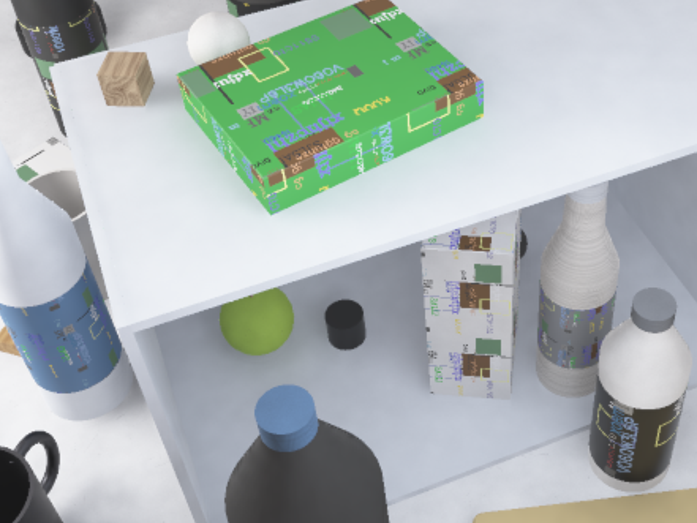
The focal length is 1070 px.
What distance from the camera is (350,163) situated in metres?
0.667

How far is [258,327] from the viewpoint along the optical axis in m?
0.913

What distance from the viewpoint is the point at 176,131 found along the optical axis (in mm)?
724

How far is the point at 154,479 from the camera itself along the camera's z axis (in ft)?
2.912

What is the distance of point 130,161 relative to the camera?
2.322 ft

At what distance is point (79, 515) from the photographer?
872 millimetres

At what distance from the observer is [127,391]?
37.31 inches

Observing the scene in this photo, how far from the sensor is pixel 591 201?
0.740m
